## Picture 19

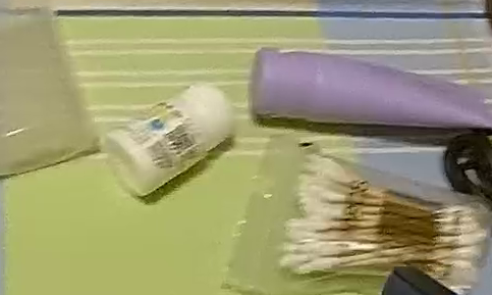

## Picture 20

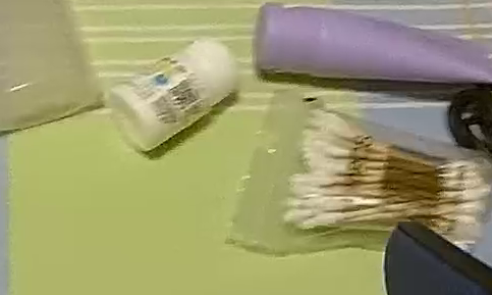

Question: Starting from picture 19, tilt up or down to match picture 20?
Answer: down

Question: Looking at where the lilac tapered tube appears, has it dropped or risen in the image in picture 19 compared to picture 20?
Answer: dropped

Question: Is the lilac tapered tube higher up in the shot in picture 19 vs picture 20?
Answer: no

